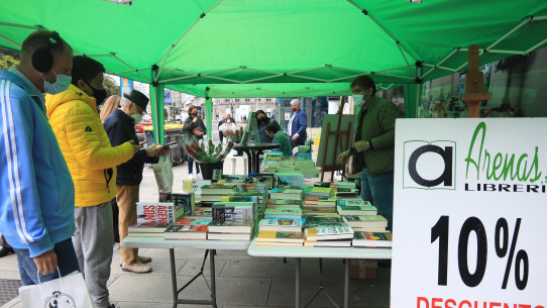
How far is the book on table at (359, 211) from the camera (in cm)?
288.9
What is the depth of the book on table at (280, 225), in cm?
248.2
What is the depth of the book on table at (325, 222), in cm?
269.1
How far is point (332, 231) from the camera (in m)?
2.311
